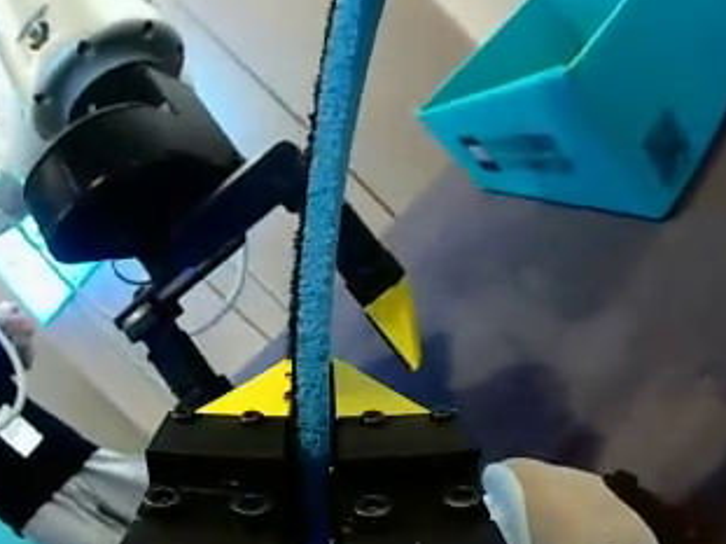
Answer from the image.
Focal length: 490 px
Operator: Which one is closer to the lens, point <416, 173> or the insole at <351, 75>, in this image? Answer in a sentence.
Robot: Measured from the camera, the closer of point <416, 173> and the insole at <351, 75> is the insole at <351, 75>.
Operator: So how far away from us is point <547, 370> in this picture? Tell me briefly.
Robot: Point <547, 370> sits 32.9 centimeters from the camera.
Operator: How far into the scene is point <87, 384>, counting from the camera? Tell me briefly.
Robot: The range from the camera to point <87, 384> is 202.1 centimeters.
